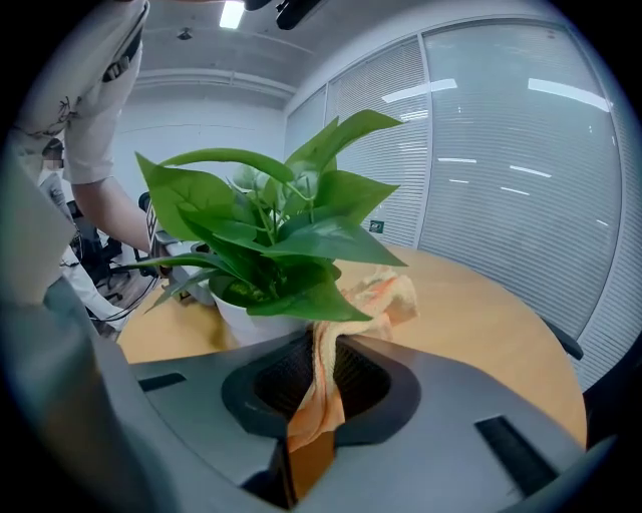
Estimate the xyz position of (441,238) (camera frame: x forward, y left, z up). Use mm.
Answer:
(721, -665, 92)

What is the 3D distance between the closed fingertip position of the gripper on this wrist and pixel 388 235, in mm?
1020

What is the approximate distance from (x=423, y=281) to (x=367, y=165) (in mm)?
1027

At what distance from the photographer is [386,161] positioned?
3.016 feet

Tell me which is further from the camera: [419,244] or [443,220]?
[419,244]

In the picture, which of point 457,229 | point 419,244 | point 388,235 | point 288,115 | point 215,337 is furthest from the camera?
point 288,115

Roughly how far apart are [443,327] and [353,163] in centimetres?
131.6

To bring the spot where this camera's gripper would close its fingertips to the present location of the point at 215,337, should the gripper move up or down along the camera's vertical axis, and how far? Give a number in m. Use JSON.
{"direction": "down", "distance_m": 0.057}

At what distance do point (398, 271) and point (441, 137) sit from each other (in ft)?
2.815

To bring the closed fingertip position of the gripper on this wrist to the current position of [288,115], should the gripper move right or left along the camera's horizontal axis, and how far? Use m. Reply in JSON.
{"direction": "left", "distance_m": 0.606}

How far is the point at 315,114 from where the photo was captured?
1.491 meters

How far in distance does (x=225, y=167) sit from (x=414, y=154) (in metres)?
2.619

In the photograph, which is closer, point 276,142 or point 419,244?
point 419,244

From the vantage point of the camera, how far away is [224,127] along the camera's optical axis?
180.1cm

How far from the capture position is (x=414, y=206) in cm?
81.7

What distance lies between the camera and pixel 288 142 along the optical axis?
213.3 cm

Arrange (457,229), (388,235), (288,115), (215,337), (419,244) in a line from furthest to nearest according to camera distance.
(288,115) > (388,235) > (419,244) > (457,229) > (215,337)

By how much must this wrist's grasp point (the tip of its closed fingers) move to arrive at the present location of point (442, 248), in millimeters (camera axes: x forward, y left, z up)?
(615, -679, 89)

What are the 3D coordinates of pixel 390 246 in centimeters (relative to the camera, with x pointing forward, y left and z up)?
(72.3, -33.9, 4.2)

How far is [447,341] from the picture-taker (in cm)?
17.5

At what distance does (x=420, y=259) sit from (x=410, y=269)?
17.3 cm

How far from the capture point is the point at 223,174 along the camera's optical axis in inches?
79.70

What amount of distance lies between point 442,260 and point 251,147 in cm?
293.8

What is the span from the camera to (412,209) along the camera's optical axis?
32.74 inches

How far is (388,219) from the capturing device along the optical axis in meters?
0.980

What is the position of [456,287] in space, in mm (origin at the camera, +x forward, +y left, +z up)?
(343, -380, -90)

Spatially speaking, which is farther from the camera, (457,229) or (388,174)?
(388,174)
